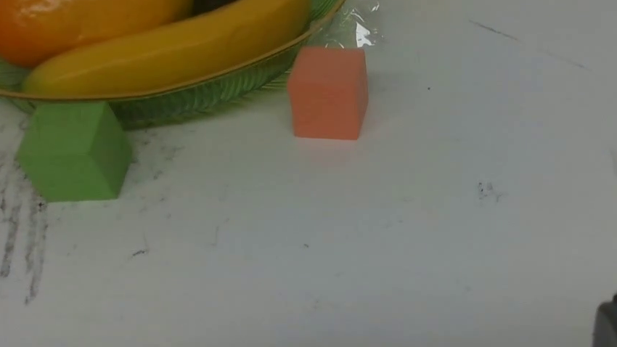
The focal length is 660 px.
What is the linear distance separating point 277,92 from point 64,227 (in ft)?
0.45

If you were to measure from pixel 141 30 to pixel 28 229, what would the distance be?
13.0 centimetres

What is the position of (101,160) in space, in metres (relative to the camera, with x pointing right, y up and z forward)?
(-0.097, 0.006, 0.326)

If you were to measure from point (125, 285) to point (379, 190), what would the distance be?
0.12 m

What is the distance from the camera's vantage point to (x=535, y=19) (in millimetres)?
421

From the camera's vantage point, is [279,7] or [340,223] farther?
[279,7]

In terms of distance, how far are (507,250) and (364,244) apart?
64 mm

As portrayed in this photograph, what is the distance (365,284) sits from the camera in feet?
0.92

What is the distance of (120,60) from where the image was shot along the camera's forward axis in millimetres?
372

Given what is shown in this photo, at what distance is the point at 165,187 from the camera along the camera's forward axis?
0.34 meters

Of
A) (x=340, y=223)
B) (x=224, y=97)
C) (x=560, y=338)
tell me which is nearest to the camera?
(x=560, y=338)

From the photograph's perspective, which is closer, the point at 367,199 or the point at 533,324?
the point at 533,324

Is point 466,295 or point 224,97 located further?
point 224,97

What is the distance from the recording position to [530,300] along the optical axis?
0.858 ft

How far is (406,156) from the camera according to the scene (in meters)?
0.34

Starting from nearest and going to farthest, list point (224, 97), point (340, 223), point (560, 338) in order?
1. point (560, 338)
2. point (340, 223)
3. point (224, 97)

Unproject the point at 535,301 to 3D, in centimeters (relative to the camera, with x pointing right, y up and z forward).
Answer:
(9.3, -5.3, 26.1)

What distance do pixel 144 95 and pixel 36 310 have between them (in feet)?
0.36

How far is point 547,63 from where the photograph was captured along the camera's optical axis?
15.07 inches

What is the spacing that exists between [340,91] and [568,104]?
0.422ft

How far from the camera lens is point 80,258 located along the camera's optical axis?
1.029ft

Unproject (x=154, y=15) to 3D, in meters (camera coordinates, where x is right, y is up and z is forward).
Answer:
(-0.087, 0.090, 0.394)

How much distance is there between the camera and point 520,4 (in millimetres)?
438
